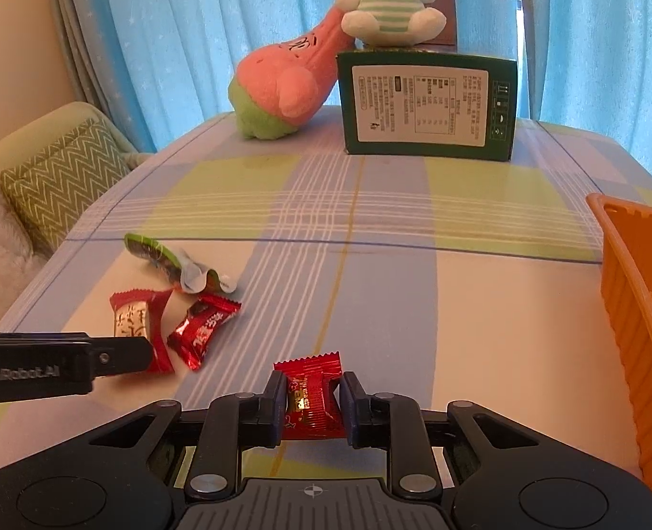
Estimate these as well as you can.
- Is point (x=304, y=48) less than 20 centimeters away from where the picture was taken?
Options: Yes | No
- No
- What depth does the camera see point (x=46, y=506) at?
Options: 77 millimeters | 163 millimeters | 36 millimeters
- 36 millimeters
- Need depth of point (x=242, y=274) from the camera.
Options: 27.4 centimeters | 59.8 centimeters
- 27.4 centimeters
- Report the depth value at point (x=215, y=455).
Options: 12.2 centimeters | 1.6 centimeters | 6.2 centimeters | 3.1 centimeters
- 6.2 centimeters
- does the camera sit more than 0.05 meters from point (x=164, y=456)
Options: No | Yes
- Yes
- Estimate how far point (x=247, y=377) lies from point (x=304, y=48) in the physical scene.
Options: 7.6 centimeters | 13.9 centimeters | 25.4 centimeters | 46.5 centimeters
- 46.5 centimeters
